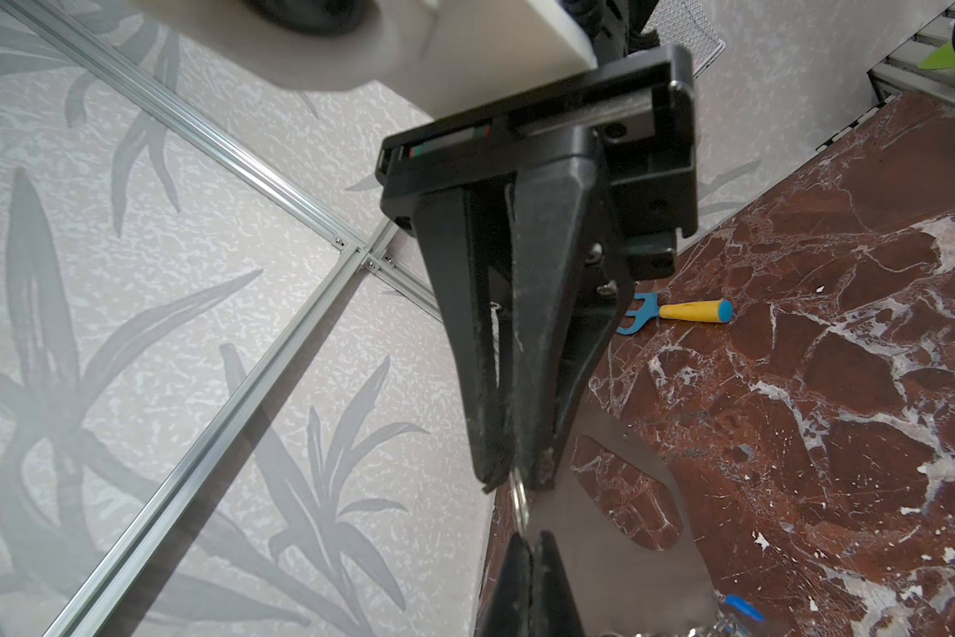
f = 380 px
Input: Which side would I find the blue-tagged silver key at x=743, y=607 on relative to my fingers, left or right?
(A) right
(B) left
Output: A
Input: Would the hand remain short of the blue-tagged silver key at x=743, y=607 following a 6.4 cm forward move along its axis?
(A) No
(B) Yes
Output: B
